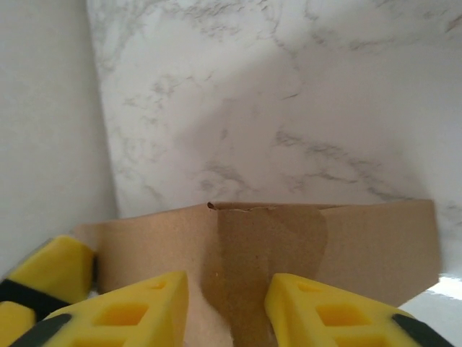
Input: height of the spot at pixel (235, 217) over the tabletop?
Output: 15.0cm
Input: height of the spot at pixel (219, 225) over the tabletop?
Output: 15.6cm
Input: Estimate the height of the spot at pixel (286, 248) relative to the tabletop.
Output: 13.2cm
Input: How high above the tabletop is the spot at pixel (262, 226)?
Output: 14.1cm
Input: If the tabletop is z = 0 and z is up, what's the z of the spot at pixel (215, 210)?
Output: 15.6cm
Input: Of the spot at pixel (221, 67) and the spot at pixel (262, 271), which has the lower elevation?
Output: the spot at pixel (221, 67)
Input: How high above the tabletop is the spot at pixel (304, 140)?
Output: 0.0cm
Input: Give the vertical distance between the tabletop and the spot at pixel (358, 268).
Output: 9.0cm
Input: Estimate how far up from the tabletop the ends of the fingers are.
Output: 15.3cm
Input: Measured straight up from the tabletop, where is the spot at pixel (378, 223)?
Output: 6.8cm
